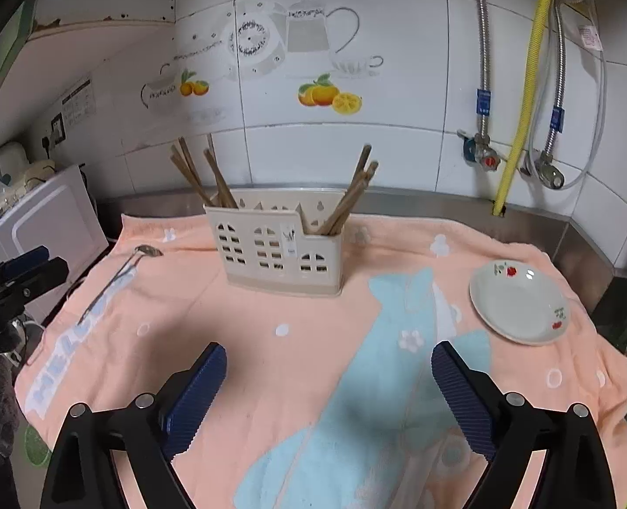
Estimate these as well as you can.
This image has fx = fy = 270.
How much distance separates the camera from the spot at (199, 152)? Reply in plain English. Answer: The spot at (199, 152) appears at a camera distance of 18.3 inches.
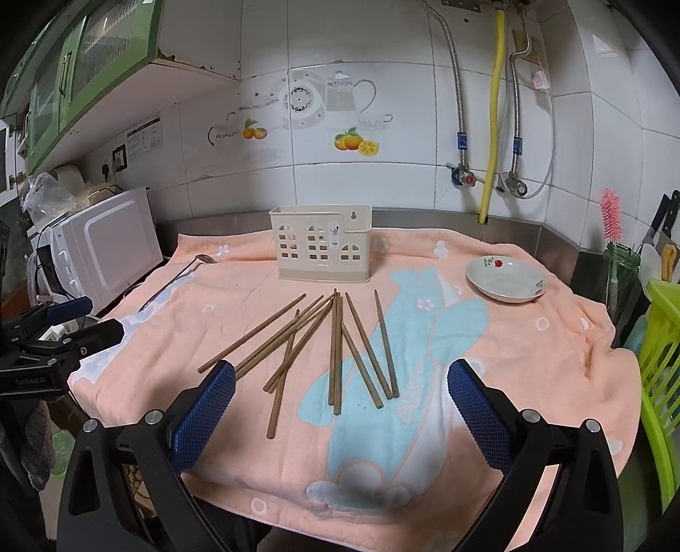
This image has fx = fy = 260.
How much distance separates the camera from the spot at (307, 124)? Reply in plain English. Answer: The spot at (307, 124) appears at a camera distance of 20.0 inches.
